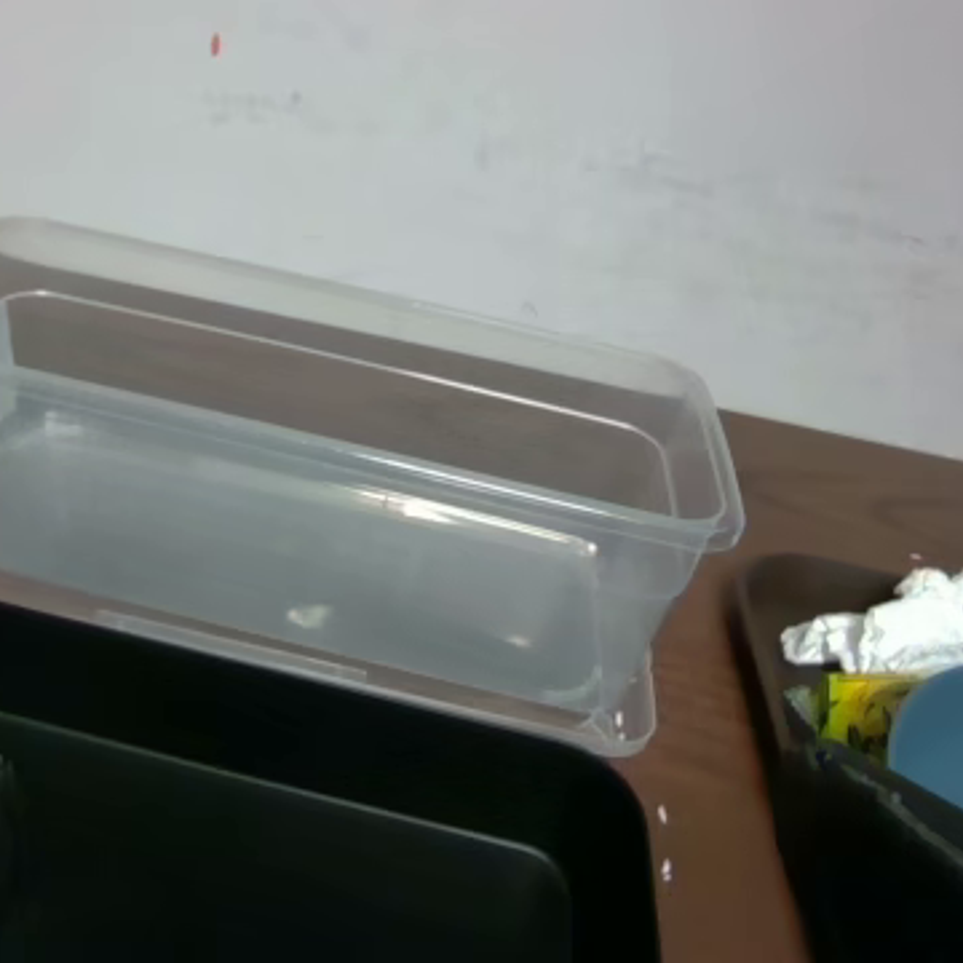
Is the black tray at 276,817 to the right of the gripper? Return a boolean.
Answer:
False
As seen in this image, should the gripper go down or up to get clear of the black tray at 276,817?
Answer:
Up
